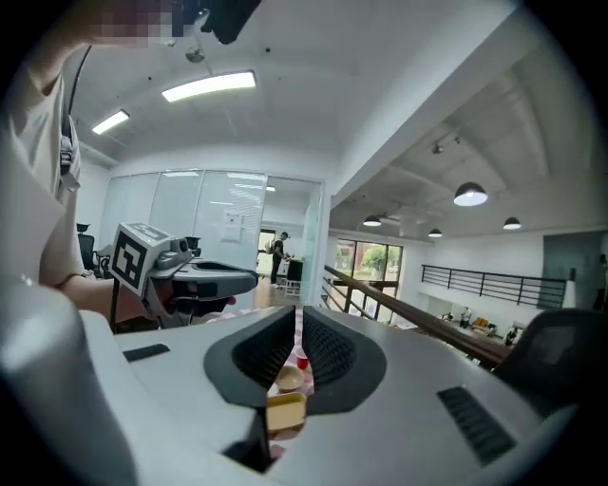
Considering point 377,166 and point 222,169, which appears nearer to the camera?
point 377,166

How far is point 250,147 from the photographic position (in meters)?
2.058

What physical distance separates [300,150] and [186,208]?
6.888ft

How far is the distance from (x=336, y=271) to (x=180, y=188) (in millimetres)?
2878

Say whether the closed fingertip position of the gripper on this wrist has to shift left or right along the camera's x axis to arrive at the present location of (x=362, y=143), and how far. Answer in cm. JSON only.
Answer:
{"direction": "right", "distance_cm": 64.2}

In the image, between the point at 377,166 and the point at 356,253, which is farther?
the point at 356,253

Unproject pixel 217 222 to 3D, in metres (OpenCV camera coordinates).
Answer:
(-1.302, -0.249, 2.035)

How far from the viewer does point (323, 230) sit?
6.968ft

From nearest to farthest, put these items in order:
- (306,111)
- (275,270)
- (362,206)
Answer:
(306,111) → (275,270) → (362,206)

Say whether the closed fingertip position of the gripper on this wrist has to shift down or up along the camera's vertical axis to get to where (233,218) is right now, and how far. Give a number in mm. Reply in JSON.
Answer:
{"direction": "up", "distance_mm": 356}

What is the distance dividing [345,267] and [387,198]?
115.98 inches

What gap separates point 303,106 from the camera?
6.019ft

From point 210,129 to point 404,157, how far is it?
3.871 meters

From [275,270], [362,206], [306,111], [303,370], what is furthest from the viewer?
[362,206]

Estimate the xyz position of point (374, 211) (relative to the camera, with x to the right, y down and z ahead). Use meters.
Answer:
(2.700, -1.017, 4.934)

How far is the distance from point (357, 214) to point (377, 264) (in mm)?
2352

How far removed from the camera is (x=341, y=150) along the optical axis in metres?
2.001

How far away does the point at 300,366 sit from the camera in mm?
494

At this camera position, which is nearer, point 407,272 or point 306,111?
point 306,111

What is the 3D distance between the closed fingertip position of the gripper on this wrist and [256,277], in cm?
10.6

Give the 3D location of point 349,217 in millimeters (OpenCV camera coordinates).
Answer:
(1692, -745, 4954)

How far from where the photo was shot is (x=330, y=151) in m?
2.142

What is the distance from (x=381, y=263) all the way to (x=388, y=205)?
2.423m

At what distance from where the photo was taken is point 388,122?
0.820 m

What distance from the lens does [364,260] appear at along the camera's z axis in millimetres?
5511

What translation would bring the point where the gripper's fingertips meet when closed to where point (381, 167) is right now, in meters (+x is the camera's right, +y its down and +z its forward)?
(0.767, -0.732, 1.082)

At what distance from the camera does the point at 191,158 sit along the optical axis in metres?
1.979
